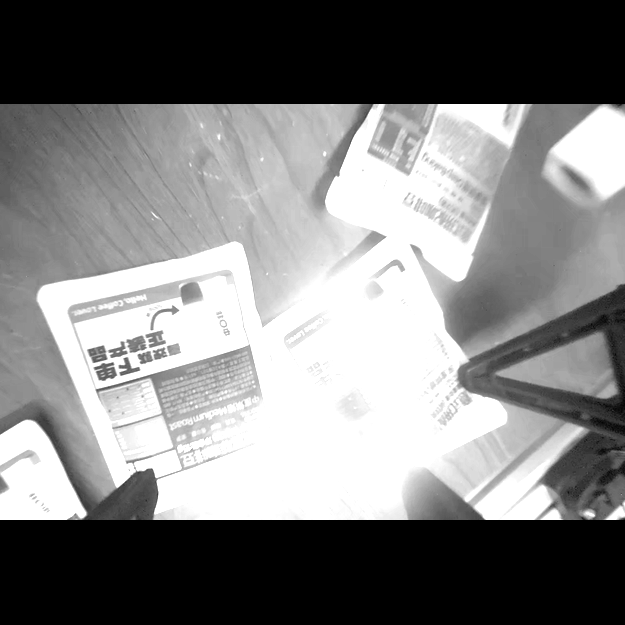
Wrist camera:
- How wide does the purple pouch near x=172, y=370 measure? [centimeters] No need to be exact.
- 10 cm
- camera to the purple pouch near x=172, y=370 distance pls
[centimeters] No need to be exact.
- 14 cm
